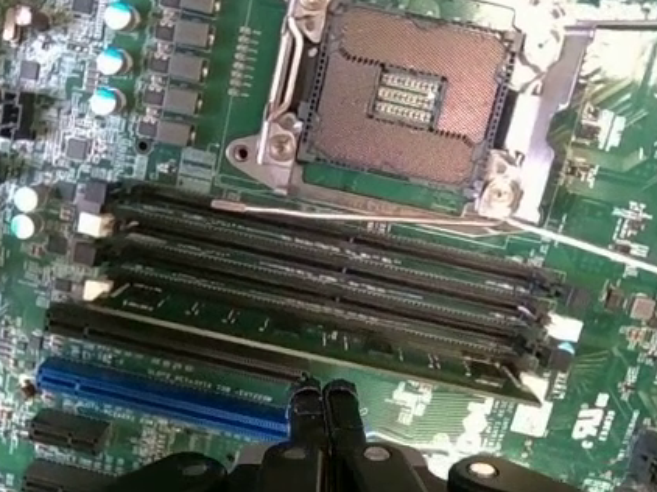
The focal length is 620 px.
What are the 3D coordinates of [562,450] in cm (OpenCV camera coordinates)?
(8.0, 7.0, 21.8)

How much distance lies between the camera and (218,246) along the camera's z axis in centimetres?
19.7

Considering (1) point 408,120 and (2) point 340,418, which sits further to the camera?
(1) point 408,120

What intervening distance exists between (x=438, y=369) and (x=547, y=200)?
0.06 metres

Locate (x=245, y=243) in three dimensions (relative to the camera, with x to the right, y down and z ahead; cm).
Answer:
(-2.7, -0.1, 19.7)

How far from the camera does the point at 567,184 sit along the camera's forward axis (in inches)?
7.84

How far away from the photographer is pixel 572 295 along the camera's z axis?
0.19 m

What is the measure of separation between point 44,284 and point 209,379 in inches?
2.58

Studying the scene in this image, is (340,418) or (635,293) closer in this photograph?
(340,418)

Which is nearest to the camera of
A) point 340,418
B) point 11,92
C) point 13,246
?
point 340,418

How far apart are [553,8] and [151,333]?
6.29 inches

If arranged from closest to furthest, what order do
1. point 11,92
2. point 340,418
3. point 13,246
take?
point 340,418 < point 11,92 < point 13,246

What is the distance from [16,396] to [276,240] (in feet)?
0.36

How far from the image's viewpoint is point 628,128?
196mm

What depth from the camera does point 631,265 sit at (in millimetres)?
204

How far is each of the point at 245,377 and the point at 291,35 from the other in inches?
4.50

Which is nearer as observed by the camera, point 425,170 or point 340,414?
point 340,414

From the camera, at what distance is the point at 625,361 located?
0.21 metres

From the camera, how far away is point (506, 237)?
20.2cm

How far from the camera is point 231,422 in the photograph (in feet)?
0.67

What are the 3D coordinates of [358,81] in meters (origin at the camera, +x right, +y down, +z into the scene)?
(0.009, -0.051, 0.189)

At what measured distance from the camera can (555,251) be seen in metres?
0.20
